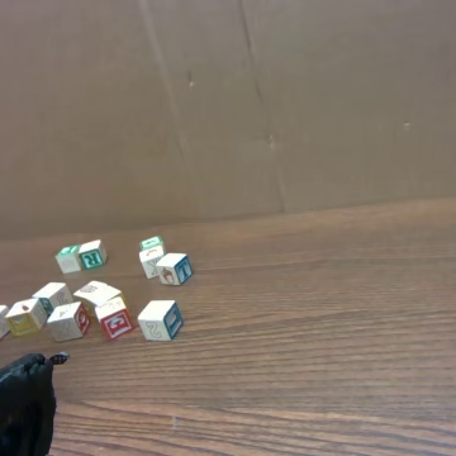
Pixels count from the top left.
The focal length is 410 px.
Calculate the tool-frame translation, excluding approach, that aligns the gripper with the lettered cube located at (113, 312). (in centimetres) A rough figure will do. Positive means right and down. (-17, 19)
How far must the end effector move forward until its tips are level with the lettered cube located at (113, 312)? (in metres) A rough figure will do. 0.29
